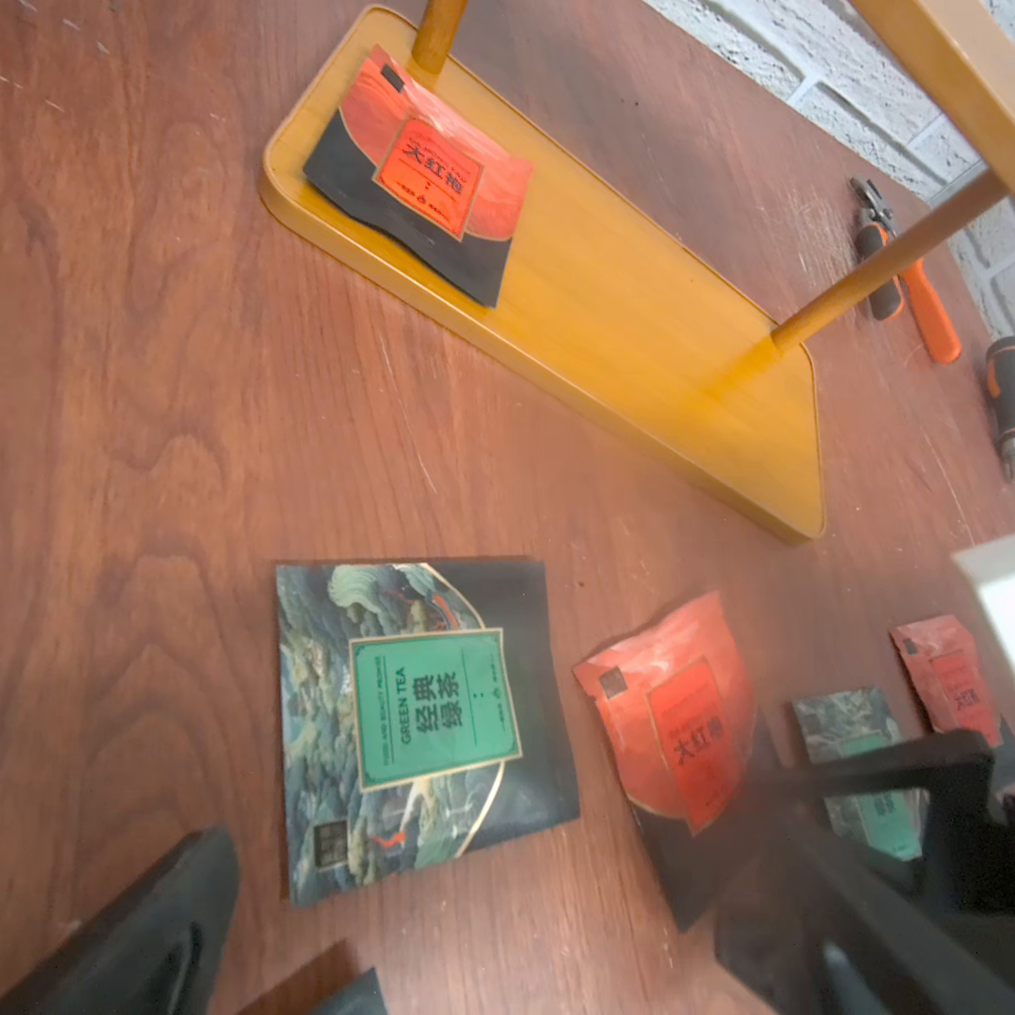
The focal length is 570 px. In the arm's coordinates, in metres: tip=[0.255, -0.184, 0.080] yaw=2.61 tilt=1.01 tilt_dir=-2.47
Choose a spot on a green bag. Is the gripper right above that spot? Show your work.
Green bag: pixel (434, 730)
Going straight down, the gripper lands at: (374, 832)
Error right in the image: about 0.014 m
Error up in the image: about 0.025 m
Image right, in the arm's axes = (cos(yaw), sin(yaw)) = (cos(2.61), sin(2.61)) = (-0.862, 0.507)
Image up, in the arm's axes = (-sin(yaw), cos(yaw)) = (-0.507, -0.862)
Move = error right * image right + error up * image up = 0.014 * (-0.862, 0.507) + 0.025 * (-0.507, -0.862) = (-0.025, -0.014) m
Goal = tip + move = (0.255, -0.184) + (-0.025, -0.014) = (0.230, -0.198) m
Length of the move = sqrt((-0.025)^2 + (-0.014)^2) = 0.029 m
Lined up (within 0.02 m)? 0.029 >= 0.02, so no
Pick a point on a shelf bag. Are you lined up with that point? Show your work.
Shelf bag: pixel (419, 176)
Going straight down, the gripper lands at: (374, 832)
Error right in the image: about -0.009 m (measured parallel to the ground, though from here the point appears right of the landing spot)
Error up in the image: about 0.216 m
Image right, in the arm's axes = (cos(yaw), sin(yaw)) = (cos(2.61), sin(2.61)) = (-0.862, 0.507)
Image up, in the arm's axes = (-sin(yaw), cos(yaw)) = (-0.507, -0.862)
Move = error right * image right + error up * image up = -0.009 * (-0.862, 0.507) + 0.216 * (-0.507, -0.862) = (-0.102, -0.191) m
Goal = tip + move = (0.255, -0.184) + (-0.102, -0.191) = (0.153, -0.375) m
Length of the move = sqrt((-0.102)^2 + (-0.191)^2) = 0.217 m
Lined up (within 0.02 m)? 0.217 >= 0.02, so no
